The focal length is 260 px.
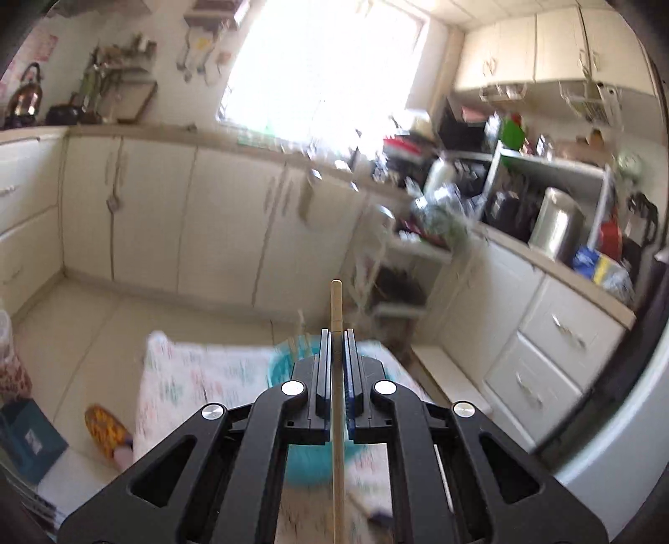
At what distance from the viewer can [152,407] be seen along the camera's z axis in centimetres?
24.6

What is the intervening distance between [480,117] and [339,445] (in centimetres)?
176.7

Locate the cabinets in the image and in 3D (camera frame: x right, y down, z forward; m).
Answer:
(167, 218), at (-0.681, -0.220, 0.887)

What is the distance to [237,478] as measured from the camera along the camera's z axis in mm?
42

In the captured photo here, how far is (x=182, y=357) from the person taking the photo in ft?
1.15

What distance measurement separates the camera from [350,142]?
151.4 cm

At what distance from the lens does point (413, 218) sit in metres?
1.03

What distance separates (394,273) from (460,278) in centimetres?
30.5

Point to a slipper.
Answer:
[104,426]

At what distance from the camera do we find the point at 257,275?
43.78 inches

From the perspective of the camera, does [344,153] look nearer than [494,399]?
No

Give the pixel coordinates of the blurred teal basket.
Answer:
(277, 366)

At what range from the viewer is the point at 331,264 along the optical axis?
3.868ft

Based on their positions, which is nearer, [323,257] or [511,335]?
[511,335]

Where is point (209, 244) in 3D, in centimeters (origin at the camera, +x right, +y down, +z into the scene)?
(-51.7, -11.4, 99.1)

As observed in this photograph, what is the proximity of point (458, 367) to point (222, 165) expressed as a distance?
48.22 inches

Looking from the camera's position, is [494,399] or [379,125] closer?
[494,399]

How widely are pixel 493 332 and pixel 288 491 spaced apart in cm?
84.3

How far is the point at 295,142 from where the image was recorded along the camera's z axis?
141.7 centimetres

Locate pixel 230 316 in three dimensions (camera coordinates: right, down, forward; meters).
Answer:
(-0.494, 0.217, 1.164)
